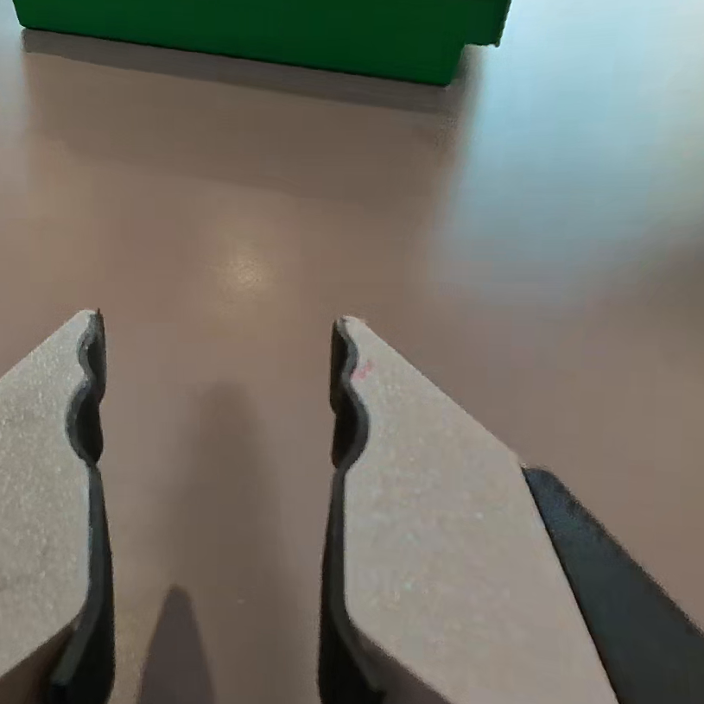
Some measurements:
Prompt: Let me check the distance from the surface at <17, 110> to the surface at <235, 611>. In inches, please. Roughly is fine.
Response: About 12 inches, straight-line.

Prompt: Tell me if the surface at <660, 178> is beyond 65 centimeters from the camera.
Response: nope

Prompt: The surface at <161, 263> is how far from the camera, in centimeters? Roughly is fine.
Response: Approximately 27 centimeters.

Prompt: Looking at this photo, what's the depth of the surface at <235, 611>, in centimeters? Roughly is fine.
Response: The depth is 18 centimeters.

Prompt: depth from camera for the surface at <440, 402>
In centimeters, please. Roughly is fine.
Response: Estimated at 11 centimeters.

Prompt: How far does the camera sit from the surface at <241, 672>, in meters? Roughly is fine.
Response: Close to 0.17 meters.

